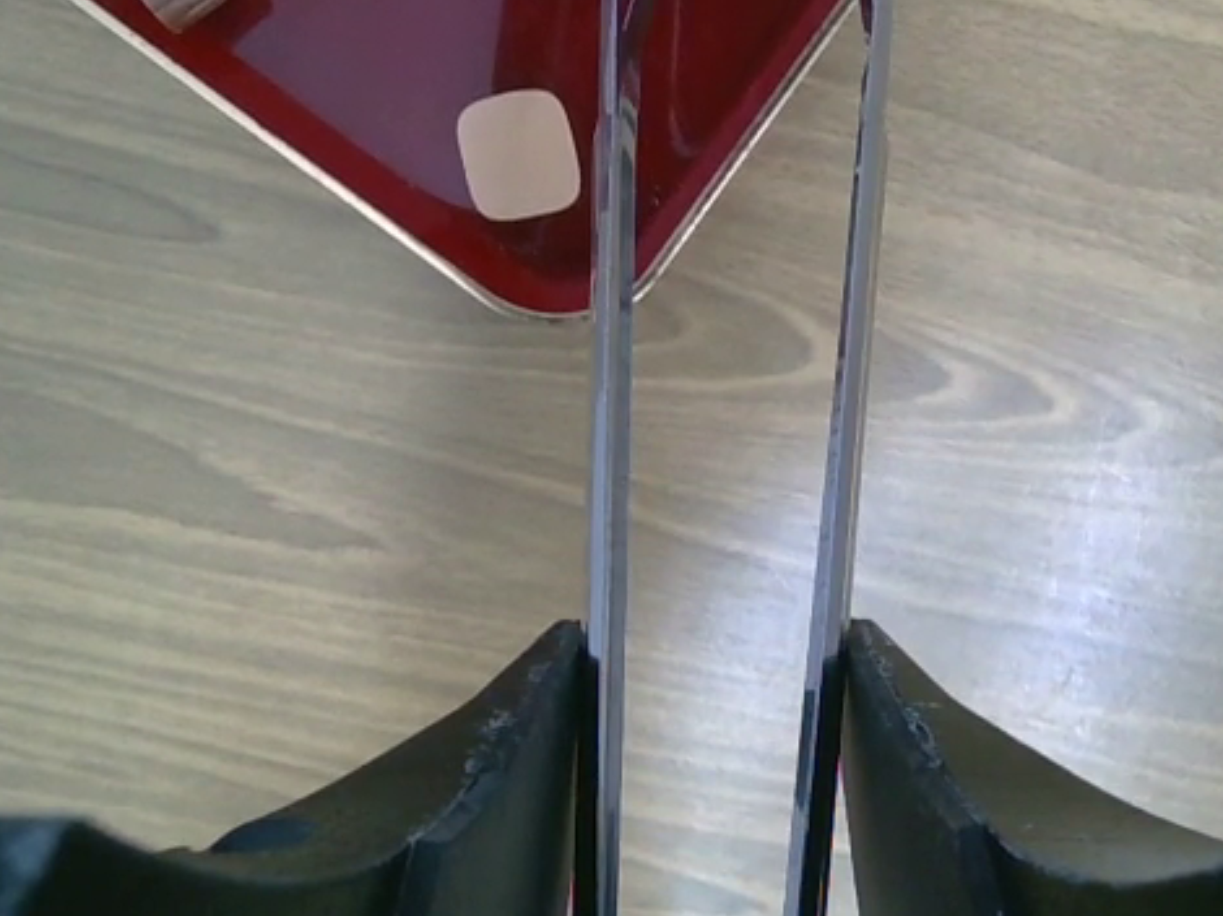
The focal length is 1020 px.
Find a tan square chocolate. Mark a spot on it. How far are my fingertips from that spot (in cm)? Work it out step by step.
Where the fingertips would meet: pixel (711, 644), depth ≈ 14.9 cm
Tan square chocolate: pixel (516, 157), depth ≈ 23.6 cm
Ahead = object depth - fingertip depth = 23.6 - 14.9 = 8.7 cm
Right of the fingertips ≈ -4.7 cm
Down from the fingertips ≈ -10.3 cm
Distance = sqrt(ahead^2 + right^2 + down^2) = sqrt(8.7^2 + (-4.7)^2 + (-10.3)^2) = 14.3 cm
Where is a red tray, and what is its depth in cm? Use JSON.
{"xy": [352, 48], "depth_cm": 24.0}
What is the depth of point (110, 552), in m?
0.282
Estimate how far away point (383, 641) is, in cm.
28.8
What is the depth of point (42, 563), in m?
0.284
